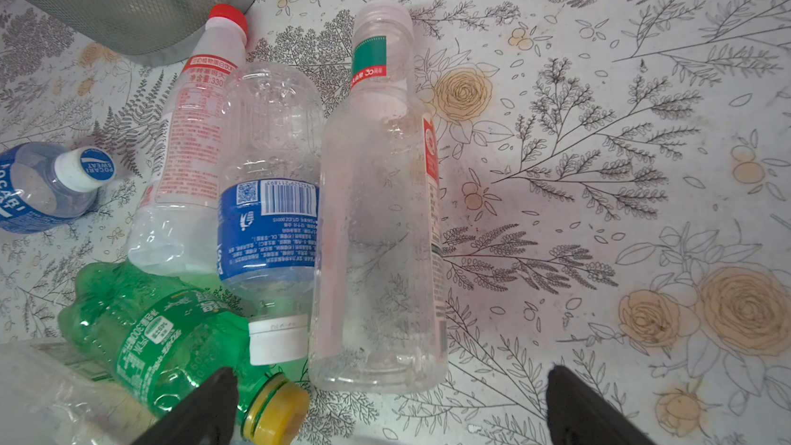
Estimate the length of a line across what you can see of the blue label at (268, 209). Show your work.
Actual span ≈ 4.3 cm
Edge pixels: (268, 179), (268, 267)
Apparent span = 267 − 179 = 88 px
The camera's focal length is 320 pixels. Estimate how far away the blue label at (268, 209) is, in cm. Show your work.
Depth = focal length × actual span ÷ apparent span = 320 × 4.3 ÷ 88 = 15.6 cm
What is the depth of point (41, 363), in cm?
20.0
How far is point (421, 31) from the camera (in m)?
0.240
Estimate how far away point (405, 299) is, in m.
0.136
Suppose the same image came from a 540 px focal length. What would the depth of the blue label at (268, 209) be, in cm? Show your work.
Depth = focal length × actual span ÷ apparent span = 540 × 4.3 ÷ 88 = 26.4 cm
